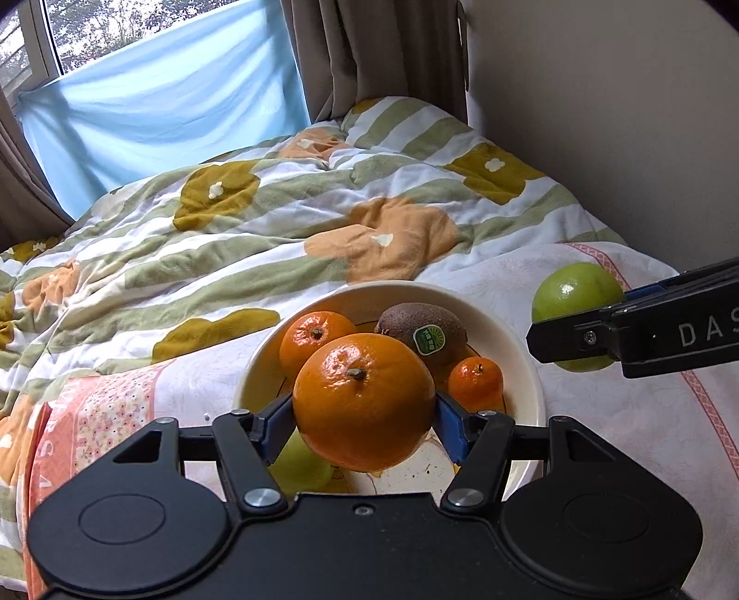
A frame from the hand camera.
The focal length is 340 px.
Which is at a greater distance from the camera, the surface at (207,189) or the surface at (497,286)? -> The surface at (207,189)
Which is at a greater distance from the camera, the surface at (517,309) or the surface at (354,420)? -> The surface at (517,309)
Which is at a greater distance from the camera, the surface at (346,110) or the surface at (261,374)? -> The surface at (346,110)
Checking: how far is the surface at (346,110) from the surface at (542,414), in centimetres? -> 114.2 cm
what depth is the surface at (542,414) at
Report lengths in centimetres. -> 18.1 cm
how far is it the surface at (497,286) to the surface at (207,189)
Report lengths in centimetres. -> 77.0 cm
